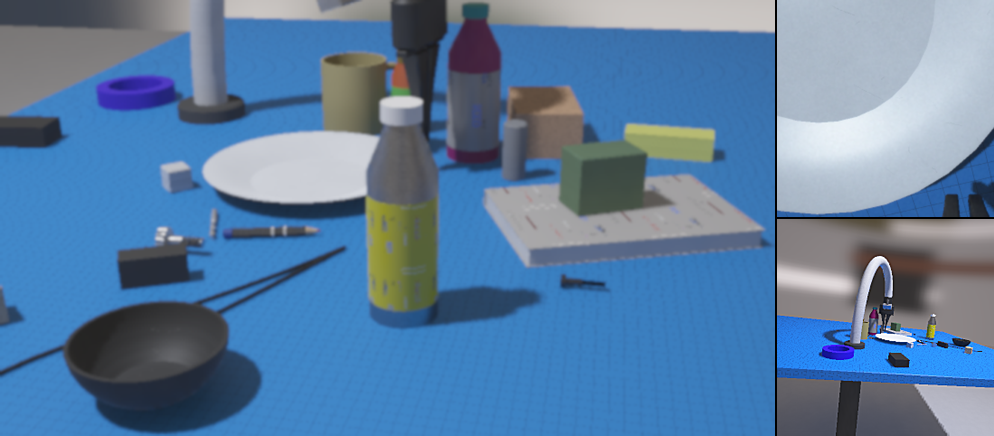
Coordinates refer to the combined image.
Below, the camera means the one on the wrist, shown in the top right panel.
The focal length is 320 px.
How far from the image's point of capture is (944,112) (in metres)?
0.17

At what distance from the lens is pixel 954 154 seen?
16.5 cm

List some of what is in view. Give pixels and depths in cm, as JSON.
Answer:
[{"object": "plate", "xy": [834, 73], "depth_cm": 18.0}]

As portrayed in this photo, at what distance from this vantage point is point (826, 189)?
186mm

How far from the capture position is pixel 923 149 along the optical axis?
0.17 meters
